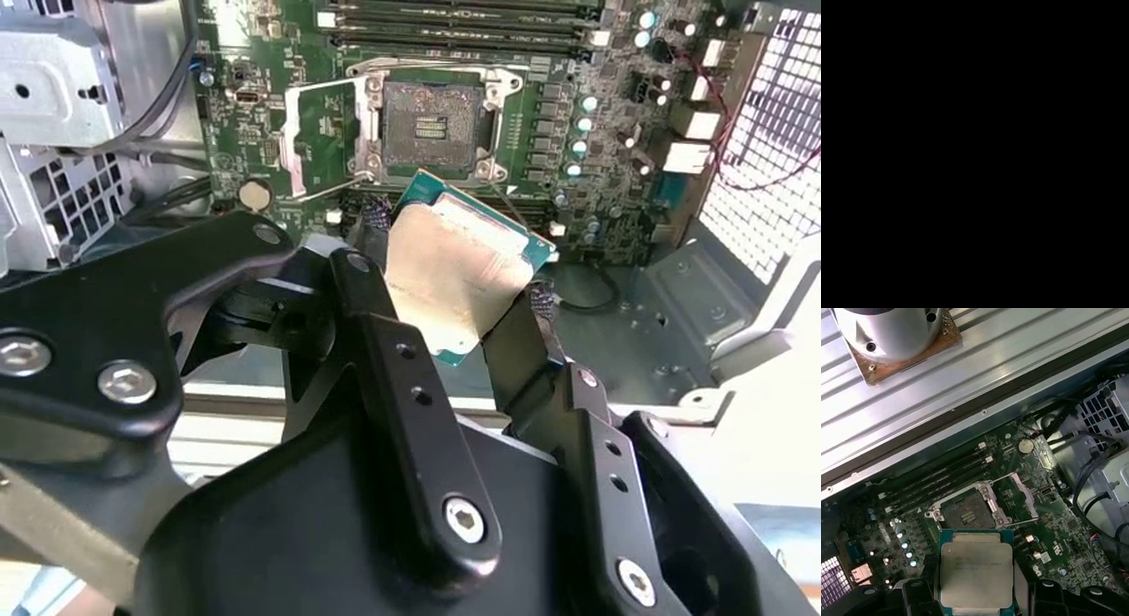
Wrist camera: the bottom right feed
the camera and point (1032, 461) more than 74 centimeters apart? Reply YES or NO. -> NO.
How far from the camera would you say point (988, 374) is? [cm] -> About 38.3 centimeters.
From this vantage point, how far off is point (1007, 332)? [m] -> About 0.388 meters.
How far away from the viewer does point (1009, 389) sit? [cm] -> About 20.5 centimeters.
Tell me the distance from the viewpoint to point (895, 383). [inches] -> About 14.8 inches.
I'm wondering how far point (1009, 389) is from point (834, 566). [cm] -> About 27.5 centimeters.
